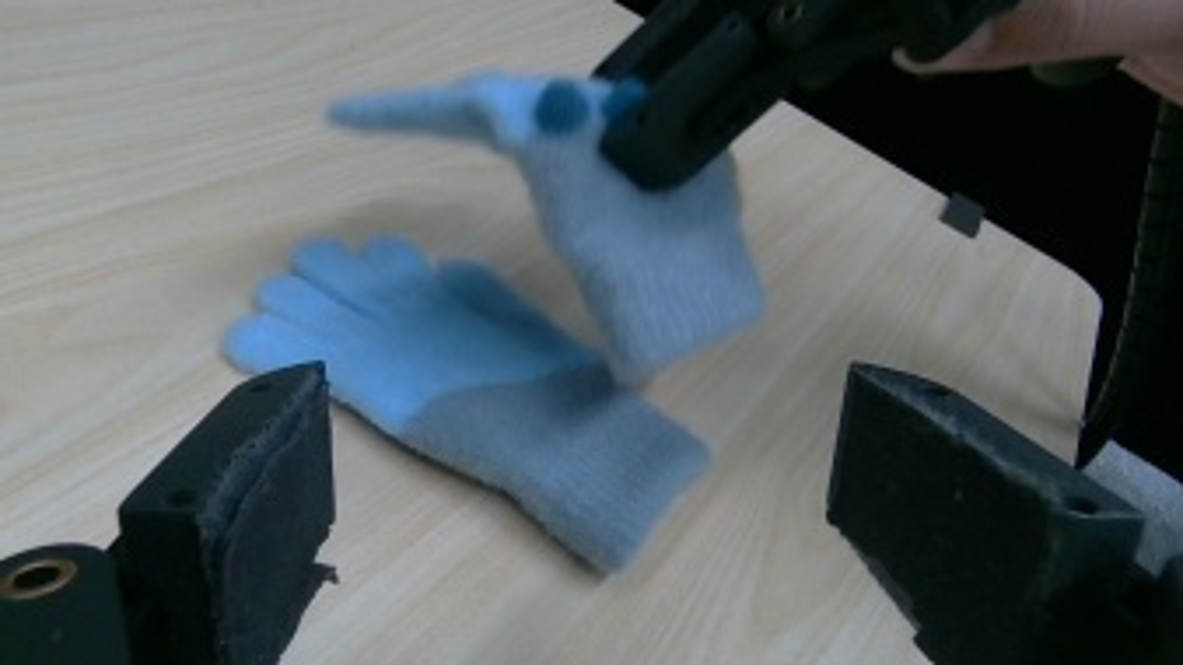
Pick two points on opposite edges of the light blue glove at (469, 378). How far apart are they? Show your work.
True span: about 12.7 cm
Edge pixels: (288, 277), (676, 495)
Span in the image = sqrt((676 - 288)^2 + (495 - 277)^2) = 445 px
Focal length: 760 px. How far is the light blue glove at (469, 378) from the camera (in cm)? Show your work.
Distance = focal length * true span / span in the image = 760 * 12.7 / 445 = 21.7 cm
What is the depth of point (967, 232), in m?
0.416
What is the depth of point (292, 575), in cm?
8.6
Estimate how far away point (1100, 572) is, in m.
0.068
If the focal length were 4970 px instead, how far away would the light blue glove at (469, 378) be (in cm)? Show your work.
Distance = focal length * true span / span in the image = 4970 * 12.7 / 445 = 141.8 cm
